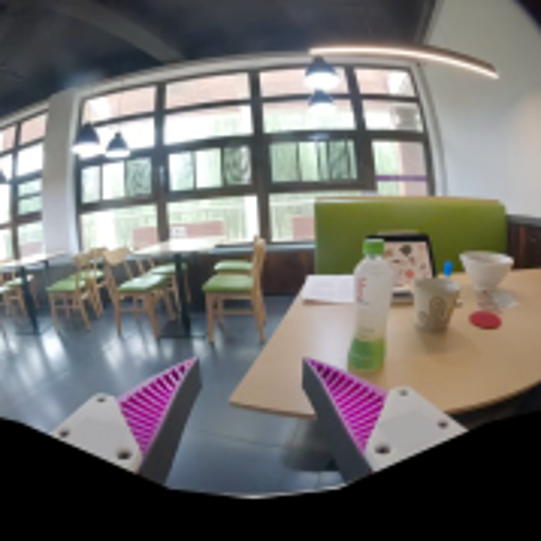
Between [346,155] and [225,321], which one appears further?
[346,155]

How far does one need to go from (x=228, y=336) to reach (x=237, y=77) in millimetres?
3253

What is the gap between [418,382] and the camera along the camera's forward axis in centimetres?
30.4

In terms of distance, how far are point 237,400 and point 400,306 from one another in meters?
0.463

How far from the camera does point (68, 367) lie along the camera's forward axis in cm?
151.6

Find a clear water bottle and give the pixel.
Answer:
(373,303)

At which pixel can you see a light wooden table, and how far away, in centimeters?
(415, 364), 34.9 centimeters

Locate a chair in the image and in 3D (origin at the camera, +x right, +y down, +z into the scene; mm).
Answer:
[234,285], at (-286, 120, 2084)

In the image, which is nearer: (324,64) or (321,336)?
(321,336)

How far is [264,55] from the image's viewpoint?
257.0cm

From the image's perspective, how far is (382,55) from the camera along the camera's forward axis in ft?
7.674

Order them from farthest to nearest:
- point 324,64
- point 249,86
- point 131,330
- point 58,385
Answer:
point 249,86, point 131,330, point 324,64, point 58,385

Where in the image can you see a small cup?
(433, 309)

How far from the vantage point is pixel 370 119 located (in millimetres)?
2835

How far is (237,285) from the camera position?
208.3 cm

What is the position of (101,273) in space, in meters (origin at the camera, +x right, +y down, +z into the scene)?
(-2.071, 0.058, 2.775)

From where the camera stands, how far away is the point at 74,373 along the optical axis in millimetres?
1462

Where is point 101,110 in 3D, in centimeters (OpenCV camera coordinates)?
(-244.2, -232.7, 271.1)

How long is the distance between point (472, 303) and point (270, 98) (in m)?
3.380

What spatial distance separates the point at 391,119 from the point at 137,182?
3.492m

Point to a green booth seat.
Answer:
(415,228)

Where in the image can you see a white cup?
[485,276]

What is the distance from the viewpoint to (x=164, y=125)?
295.5 centimetres
